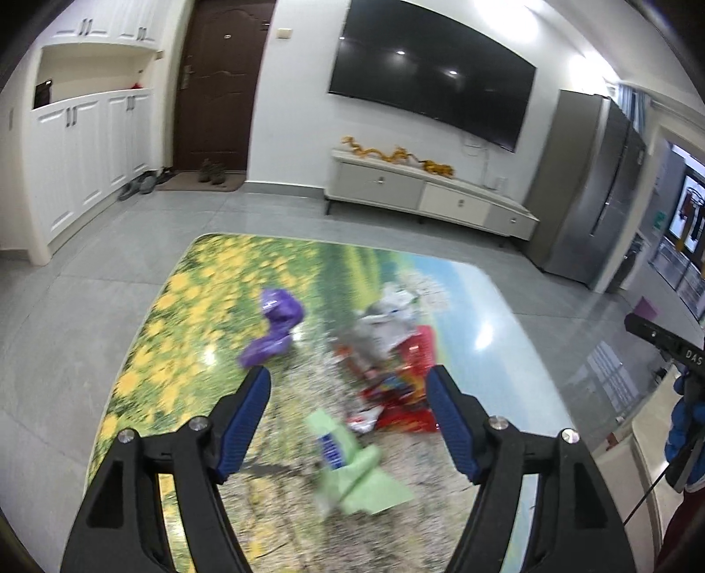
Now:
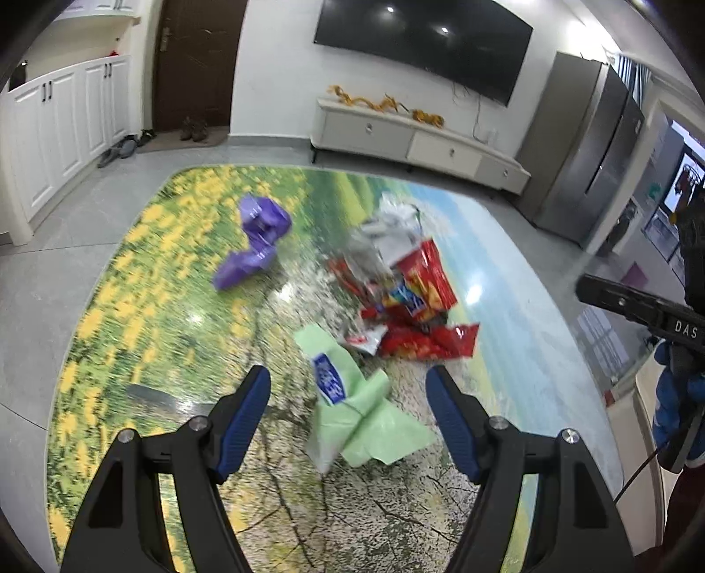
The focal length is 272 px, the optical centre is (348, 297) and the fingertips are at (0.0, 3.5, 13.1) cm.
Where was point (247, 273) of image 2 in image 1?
[267, 357]
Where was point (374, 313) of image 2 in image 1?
[372, 394]
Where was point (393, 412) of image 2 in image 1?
[382, 475]
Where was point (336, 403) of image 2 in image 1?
[337, 469]
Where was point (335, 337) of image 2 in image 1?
[339, 415]
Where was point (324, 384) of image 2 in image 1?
[328, 454]
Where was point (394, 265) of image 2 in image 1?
[392, 349]
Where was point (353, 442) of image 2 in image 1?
[349, 496]
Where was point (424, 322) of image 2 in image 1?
[412, 405]
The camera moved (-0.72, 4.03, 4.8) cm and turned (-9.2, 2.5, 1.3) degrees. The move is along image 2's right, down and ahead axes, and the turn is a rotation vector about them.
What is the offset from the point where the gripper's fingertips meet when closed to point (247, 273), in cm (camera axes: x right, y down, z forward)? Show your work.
In image 1: (267, 357)
Lens distortion: too large to triangulate
Estimated depth ≈ 21.9 cm
Right of the camera ≈ -8.6 cm
Down from the camera ≈ -2.0 cm
Offset = (right, down, depth) - fingertips = (-8.6, -2.0, 21.9) - (0.0, 3.5, 13.1) = (-8.6, -5.5, 8.8) cm
Between the fingers? no
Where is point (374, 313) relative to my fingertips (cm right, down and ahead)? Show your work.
In image 1: (372, 394)
Lens distortion: too large to triangulate
Estimated depth ≈ 22.4 cm
Right of the camera = (x - centre x) · depth / focal length = (374 - 348) · 22.4 / 272 = 2.1 cm
Down from the camera = (y - centre y) · depth / focal length = (313 - 297) · 22.4 / 272 = 1.3 cm
Offset = (right, down, depth) - fingertips = (2.1, 1.3, 22.4) - (0.0, 3.5, 13.1) = (2.1, -2.2, 9.3) cm
Between the fingers? no
